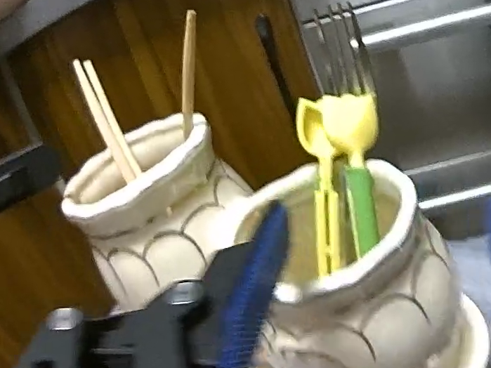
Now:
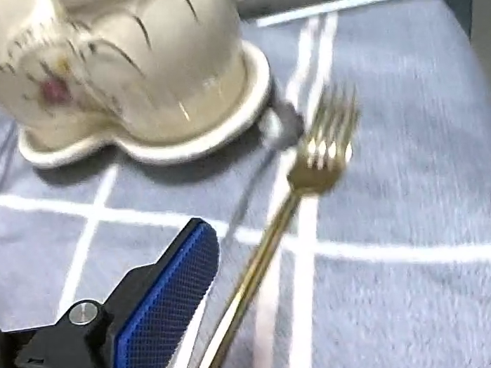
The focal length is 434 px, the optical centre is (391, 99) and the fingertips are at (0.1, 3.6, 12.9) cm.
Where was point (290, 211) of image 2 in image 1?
out of view
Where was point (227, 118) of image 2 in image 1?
out of view
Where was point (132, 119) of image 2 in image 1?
out of view
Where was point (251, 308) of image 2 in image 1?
out of view
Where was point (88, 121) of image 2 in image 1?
out of view
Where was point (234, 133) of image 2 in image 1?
out of view
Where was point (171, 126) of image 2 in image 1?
out of view
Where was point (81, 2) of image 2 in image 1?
[288, 315]
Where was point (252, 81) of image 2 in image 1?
[469, 349]
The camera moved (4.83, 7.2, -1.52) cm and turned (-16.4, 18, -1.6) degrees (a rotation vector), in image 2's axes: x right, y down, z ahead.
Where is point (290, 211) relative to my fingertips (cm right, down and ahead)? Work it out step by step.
In image 1: out of view, so can't triangulate
Estimated depth ≈ 19.2 cm
Right of the camera ≈ -4.7 cm
Down from the camera ≈ 5.1 cm
Offset = (right, down, depth) - fingertips = (-4.7, 5.1, 19.2) - (0.1, 3.6, 12.9) = (-4.8, 1.5, 6.3) cm
Between the fingers? no
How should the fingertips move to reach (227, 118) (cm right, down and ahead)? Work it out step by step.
In image 1: out of view, so can't triangulate
Estimated depth ≈ 21.0 cm
Right of the camera ≈ -8.4 cm
Down from the camera ≈ 0.9 cm
Offset = (right, down, depth) - fingertips = (-8.4, 0.9, 21.0) - (0.1, 3.6, 12.9) = (-8.5, -2.7, 8.1) cm
Between the fingers? no
